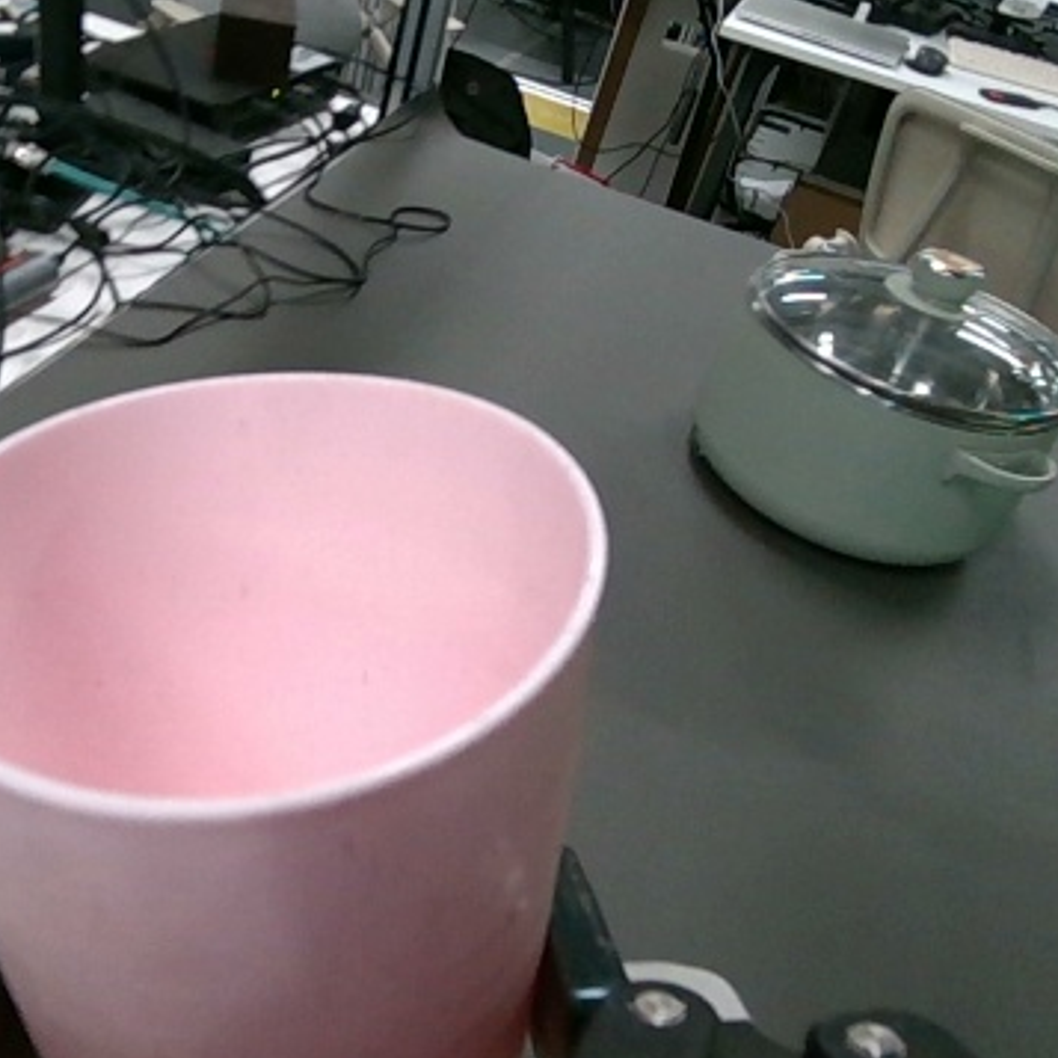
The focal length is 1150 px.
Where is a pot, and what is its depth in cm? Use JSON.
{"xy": [884, 407], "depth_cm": 74.5}
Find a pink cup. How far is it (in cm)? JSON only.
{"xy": [226, 650], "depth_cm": 15.5}
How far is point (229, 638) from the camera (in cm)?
15.4
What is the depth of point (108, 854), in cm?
8.8
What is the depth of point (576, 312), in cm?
106.0
